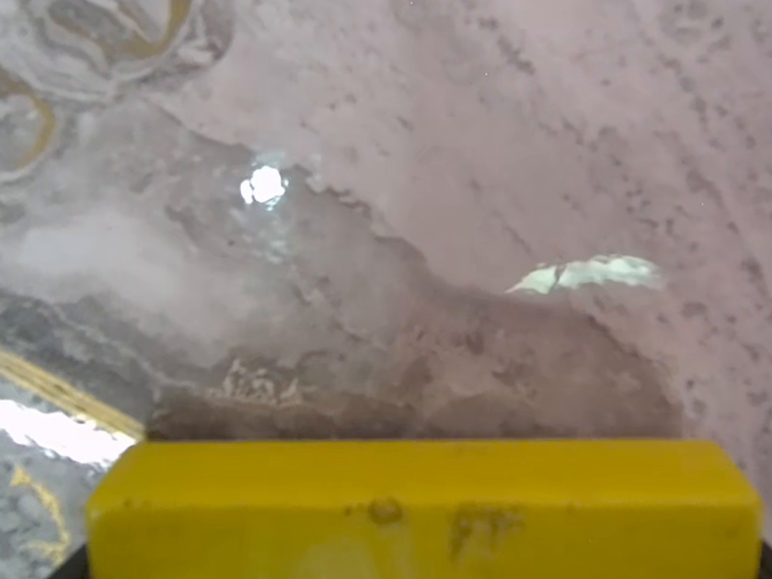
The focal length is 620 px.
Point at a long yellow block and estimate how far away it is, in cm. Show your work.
Pixel: (290, 566)
Edge pixels: (92, 570), (758, 564)
Apparent size = √((758 - 92)² + (570 - 564)²) = 666 px
Actual size ≈ 8.8 cm
Depth = focal length · actual size / apparent size = 620 · 8.8 / 666 = 8.2 cm
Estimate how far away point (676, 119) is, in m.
0.091
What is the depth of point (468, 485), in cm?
8.3
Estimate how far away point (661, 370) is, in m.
0.098
